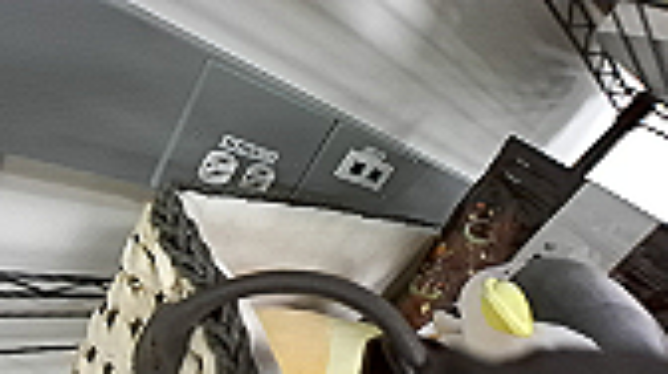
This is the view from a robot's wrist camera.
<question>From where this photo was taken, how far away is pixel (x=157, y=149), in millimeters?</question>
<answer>278</answer>
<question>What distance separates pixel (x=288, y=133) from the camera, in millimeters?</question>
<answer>321</answer>
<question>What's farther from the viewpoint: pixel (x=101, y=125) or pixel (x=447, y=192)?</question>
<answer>pixel (x=447, y=192)</answer>
